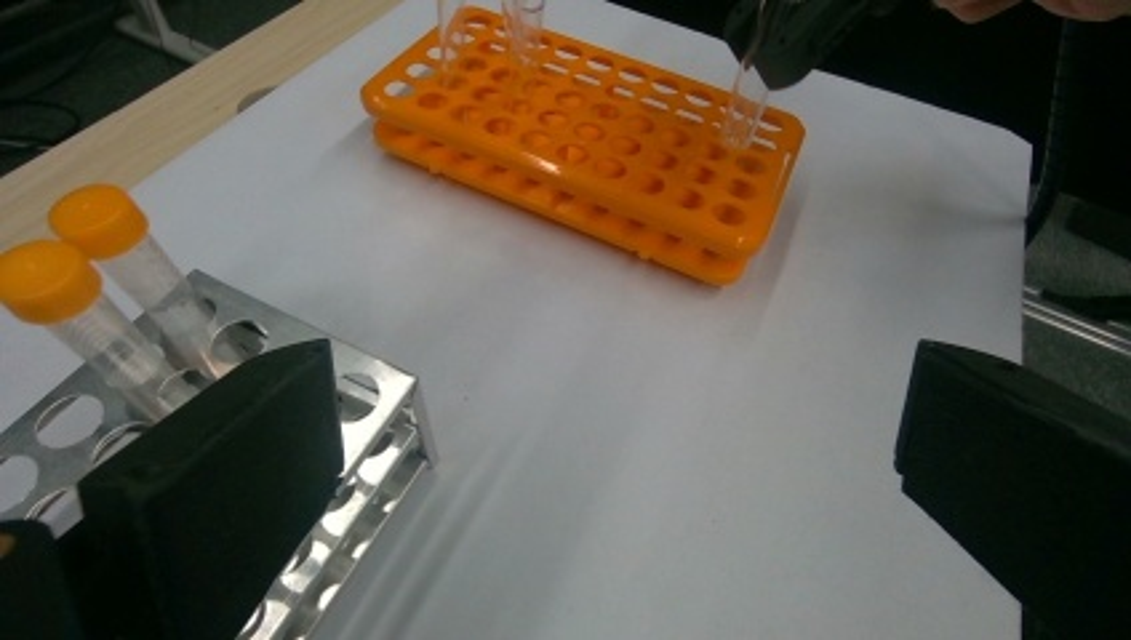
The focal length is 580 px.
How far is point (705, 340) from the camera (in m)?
0.31
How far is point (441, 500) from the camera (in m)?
0.25
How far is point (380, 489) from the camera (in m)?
0.21
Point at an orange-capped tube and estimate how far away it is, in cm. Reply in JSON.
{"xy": [100, 220], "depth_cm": 16.1}
